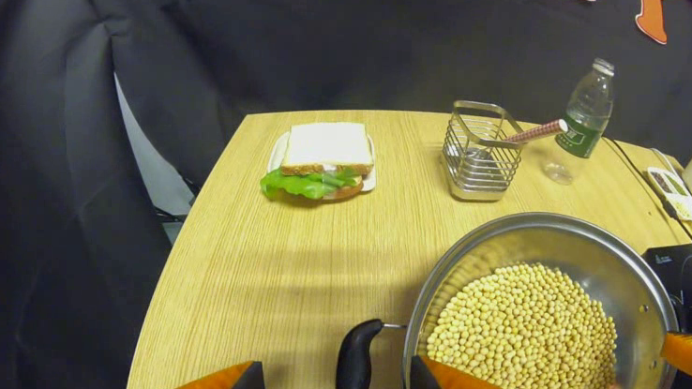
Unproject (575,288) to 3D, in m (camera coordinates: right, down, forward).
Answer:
(0.246, 0.103, 0.235)

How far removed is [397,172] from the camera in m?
0.41

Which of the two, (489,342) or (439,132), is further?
(439,132)

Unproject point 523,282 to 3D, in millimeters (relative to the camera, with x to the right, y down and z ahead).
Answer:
(178, 93, 248)

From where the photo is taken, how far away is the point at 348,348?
0.17m

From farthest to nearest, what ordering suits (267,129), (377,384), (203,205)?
1. (267,129)
2. (203,205)
3. (377,384)

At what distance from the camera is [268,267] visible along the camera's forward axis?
292 mm

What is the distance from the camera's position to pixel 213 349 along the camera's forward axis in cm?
21.9

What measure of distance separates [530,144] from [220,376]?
57.0 centimetres

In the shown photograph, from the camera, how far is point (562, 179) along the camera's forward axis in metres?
0.38

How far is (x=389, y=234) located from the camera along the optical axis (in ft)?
1.06

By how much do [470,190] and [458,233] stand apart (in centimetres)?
6.6

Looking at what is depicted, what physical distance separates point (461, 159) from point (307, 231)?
20.5cm

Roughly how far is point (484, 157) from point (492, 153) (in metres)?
0.01

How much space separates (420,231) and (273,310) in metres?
0.18

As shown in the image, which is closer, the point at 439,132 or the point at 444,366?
the point at 444,366

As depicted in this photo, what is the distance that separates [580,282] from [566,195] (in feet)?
0.61

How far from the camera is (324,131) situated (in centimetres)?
39.9

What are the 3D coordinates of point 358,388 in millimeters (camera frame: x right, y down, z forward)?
(9, 131, 144)

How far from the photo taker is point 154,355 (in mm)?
206

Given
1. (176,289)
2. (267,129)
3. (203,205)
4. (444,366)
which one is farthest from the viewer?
(267,129)

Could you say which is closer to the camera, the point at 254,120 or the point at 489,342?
the point at 489,342

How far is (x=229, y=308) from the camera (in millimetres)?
254
